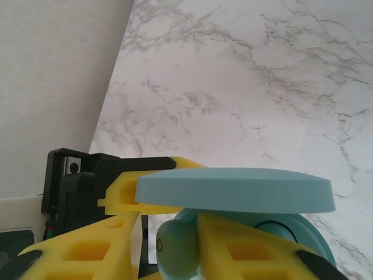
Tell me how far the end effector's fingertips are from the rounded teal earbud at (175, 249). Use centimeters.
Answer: Looks like 1.1 centimeters.
